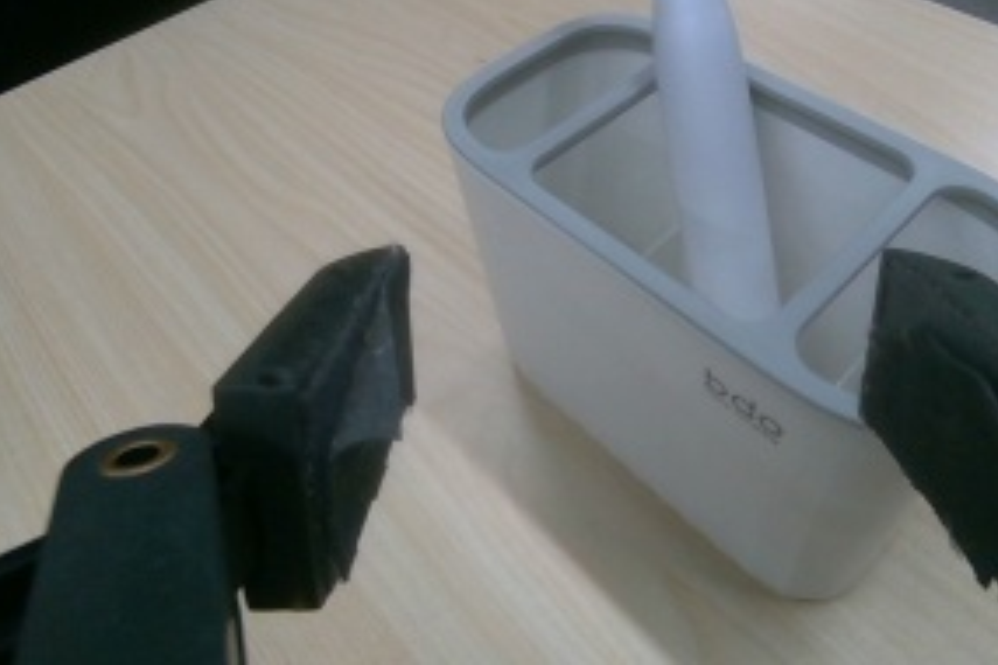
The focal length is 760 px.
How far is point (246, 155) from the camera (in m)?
0.38
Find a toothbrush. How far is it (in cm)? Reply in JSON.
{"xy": [698, 43], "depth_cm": 19.1}
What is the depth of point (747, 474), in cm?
18.0
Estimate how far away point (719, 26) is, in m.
0.19
